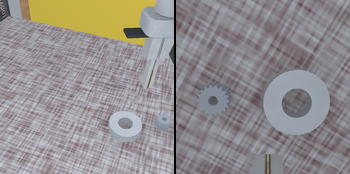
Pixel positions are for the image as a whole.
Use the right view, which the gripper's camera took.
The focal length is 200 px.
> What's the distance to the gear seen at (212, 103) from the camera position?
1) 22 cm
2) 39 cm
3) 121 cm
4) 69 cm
1
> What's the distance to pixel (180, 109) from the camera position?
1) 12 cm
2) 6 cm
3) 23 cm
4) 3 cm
3
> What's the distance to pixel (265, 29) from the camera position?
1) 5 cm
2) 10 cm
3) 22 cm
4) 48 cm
3
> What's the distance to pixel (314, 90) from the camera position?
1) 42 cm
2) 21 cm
2
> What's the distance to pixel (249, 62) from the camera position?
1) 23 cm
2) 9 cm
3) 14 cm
1
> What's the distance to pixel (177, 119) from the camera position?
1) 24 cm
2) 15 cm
1
